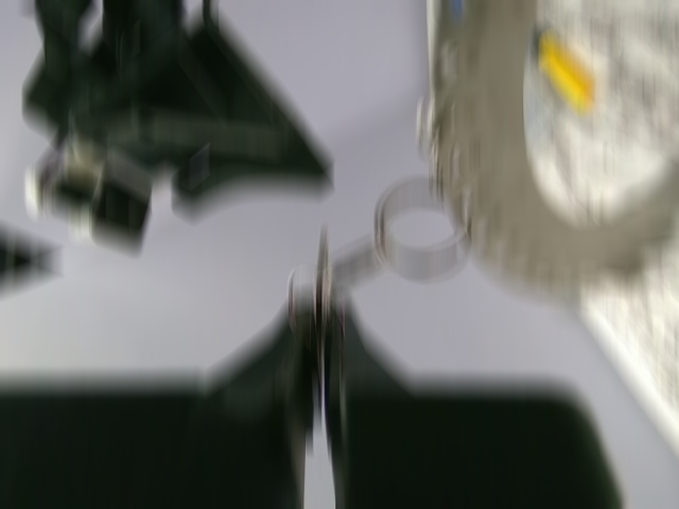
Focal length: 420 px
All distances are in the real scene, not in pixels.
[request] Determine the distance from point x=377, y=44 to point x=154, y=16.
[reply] approximately 25.2 inches
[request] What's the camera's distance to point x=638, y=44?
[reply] approximately 14.3 inches
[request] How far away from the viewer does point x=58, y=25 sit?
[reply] approximately 9.7 inches
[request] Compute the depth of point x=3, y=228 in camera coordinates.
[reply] approximately 33.8 inches
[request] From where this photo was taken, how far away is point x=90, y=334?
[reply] approximately 34.0 inches
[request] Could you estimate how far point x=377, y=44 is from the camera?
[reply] approximately 31.9 inches
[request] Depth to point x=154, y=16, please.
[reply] approximately 10.2 inches
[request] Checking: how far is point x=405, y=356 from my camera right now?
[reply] approximately 28.3 inches
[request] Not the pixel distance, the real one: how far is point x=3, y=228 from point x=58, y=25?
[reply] approximately 32.2 inches
